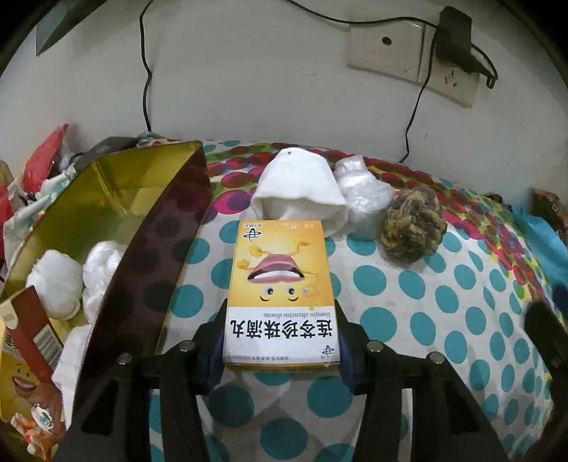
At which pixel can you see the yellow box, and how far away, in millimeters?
[280, 284], 106 millimeters

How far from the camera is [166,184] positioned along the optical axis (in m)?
0.199

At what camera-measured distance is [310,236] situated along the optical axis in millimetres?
125

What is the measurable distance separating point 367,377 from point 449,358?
0.309ft

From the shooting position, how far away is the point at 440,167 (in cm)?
23.4

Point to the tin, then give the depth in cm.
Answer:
[117,199], 19.6 cm

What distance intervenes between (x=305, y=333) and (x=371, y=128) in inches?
10.07

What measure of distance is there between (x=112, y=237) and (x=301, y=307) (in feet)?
0.604

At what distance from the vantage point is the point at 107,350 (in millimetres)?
65

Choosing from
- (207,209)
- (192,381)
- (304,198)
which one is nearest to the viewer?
(192,381)

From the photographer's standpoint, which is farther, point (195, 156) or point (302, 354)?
point (195, 156)

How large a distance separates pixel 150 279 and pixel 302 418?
111 millimetres

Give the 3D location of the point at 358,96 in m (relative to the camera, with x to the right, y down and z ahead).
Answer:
(0.093, -0.177, 0.204)

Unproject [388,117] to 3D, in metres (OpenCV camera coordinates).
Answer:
(0.134, -0.158, 0.212)

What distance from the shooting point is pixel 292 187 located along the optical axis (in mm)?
134

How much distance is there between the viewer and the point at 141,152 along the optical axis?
0.551 ft

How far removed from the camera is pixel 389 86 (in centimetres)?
18.1

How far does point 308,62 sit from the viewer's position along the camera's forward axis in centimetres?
18.4

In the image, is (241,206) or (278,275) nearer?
(278,275)
